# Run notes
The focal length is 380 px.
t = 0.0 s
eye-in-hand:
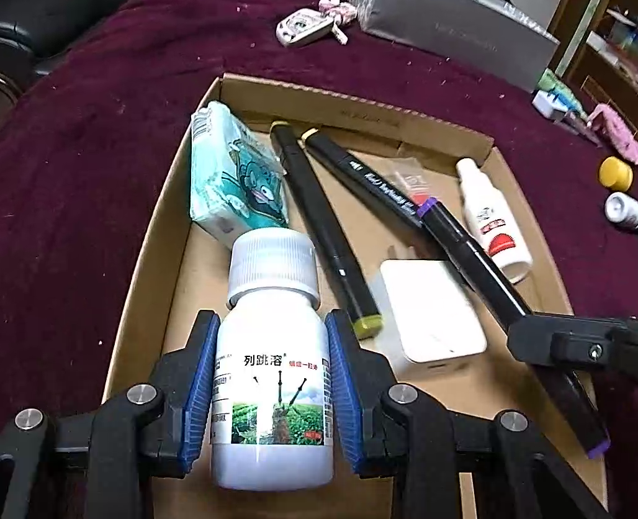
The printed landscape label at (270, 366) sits nine centimetres from the camera.
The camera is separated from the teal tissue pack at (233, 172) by fifteen centimetres.
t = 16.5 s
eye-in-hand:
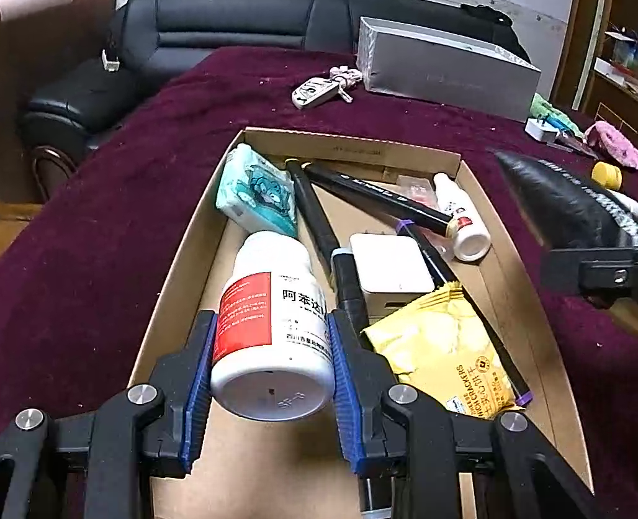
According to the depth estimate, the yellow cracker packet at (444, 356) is sixteen centimetres from the camera.
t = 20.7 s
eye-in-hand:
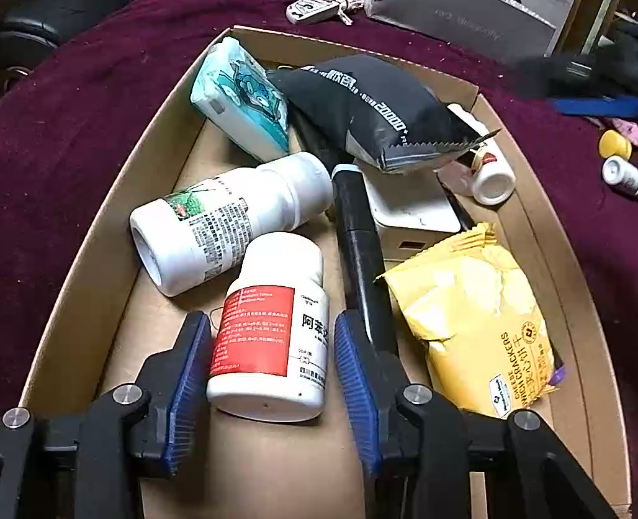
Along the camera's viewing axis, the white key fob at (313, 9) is thirty-seven centimetres out.
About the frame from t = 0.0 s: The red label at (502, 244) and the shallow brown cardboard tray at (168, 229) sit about eighteen centimetres from each other.
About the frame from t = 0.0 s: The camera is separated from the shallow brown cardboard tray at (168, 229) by fifteen centimetres.
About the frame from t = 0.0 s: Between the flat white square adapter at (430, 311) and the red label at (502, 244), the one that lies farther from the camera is the red label.
